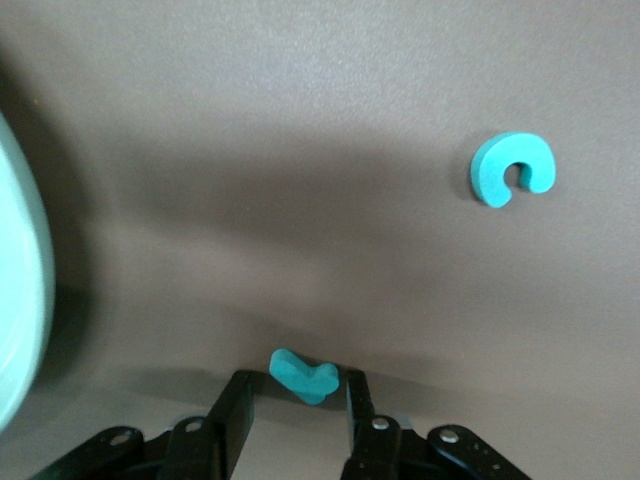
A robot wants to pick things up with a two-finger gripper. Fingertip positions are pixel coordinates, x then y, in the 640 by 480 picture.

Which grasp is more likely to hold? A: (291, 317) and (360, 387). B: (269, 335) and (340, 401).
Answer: B

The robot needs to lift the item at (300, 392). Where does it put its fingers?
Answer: [[211, 339], [384, 410]]

